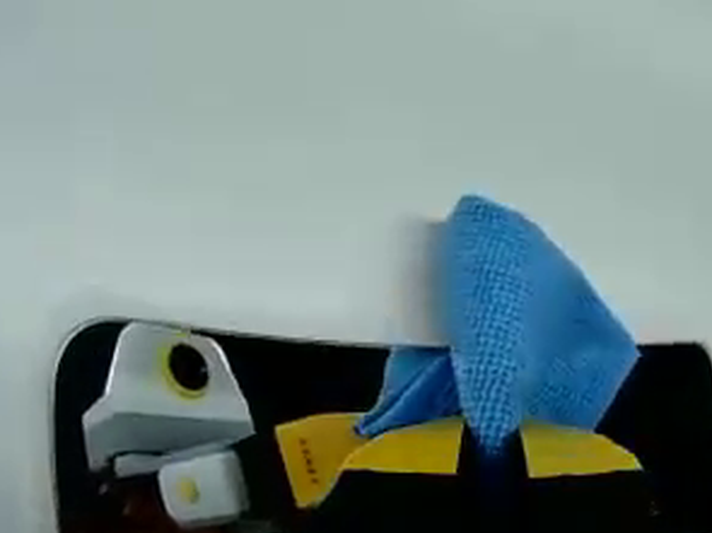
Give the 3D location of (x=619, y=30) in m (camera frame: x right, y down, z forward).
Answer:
(0.128, -0.119, 0.212)

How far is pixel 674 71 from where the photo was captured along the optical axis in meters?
0.223

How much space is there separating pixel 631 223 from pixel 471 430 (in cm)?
12.3

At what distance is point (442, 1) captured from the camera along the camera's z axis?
175 millimetres

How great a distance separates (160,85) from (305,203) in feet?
0.182

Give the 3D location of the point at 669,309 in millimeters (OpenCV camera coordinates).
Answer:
(127, 21, 182)

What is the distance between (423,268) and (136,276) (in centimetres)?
8.1

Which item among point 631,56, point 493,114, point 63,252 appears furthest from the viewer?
point 631,56

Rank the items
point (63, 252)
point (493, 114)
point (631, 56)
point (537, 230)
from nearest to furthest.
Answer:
point (63, 252), point (537, 230), point (493, 114), point (631, 56)

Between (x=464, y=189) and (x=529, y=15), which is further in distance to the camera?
(x=529, y=15)

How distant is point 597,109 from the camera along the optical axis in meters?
0.192

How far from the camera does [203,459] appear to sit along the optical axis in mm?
112

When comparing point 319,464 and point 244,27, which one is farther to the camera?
point 244,27

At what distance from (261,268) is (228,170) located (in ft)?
0.093

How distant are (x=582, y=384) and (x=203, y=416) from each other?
103 mm

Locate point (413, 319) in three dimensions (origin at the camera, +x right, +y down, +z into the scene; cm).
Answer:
(1.6, 1.5, 14.5)

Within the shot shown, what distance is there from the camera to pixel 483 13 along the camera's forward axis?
0.593ft

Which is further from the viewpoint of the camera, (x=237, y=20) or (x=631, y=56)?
(x=631, y=56)

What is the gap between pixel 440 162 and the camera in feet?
0.523

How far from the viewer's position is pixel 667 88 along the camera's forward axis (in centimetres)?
21.6

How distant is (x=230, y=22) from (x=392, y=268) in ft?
0.299

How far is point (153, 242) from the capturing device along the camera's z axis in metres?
0.127

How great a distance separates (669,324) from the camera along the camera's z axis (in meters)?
0.180
